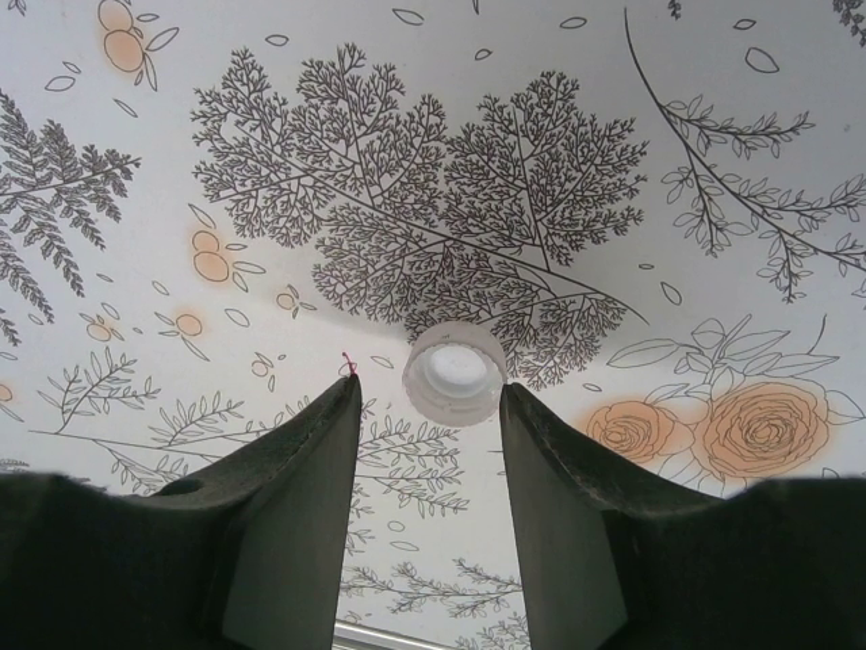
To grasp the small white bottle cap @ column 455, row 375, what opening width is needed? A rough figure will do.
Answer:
3 centimetres.
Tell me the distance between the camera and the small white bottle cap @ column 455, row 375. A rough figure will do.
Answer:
15 centimetres.
